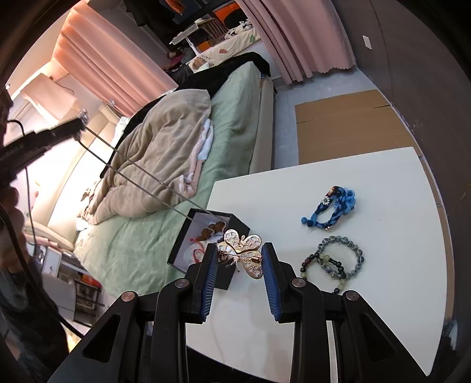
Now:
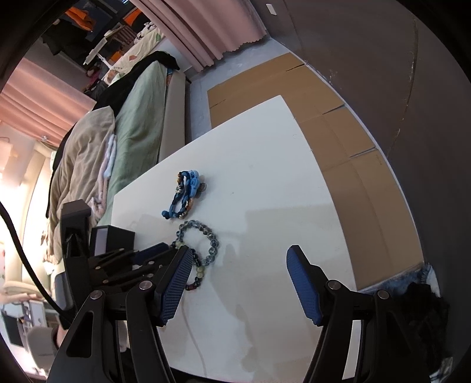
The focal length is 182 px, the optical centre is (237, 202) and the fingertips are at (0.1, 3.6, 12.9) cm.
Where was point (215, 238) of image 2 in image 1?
[363, 256]
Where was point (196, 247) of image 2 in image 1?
[341, 261]
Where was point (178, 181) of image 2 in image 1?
[329, 194]
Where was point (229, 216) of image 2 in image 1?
[376, 239]
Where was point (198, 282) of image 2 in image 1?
[336, 293]
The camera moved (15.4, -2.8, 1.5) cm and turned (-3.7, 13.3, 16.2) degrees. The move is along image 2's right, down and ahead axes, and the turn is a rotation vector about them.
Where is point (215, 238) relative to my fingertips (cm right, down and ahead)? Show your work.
Same point in image 1: (363, 256)
Lens distortion: too large to triangulate
Depth by eye: about 21.5 cm
Right of the camera = (x - centre x) * depth / focal length = (215 - 237) * 21.5 / 182 = -2.6 cm
Down from the camera = (y - centre y) * depth / focal length = (238 - 202) * 21.5 / 182 = 4.3 cm
Offset = (right, down, depth) - fingertips = (-2.6, 4.3, 21.5) - (0.1, 3.6, 12.9) = (-2.7, 0.7, 8.6) cm
If I closed now, would that point be between the fingertips? no
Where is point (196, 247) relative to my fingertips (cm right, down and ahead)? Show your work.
Same point in image 1: (341, 261)
Lens distortion: too large to triangulate
Depth by eye: about 22.5 cm
Right of the camera: about -5.3 cm
Down from the camera: about 5.8 cm
Offset = (right, down, depth) - fingertips = (-5.3, 5.8, 22.5) - (0.1, 3.6, 12.9) = (-5.4, 2.2, 9.6) cm
If I closed now, would that point be between the fingertips? no
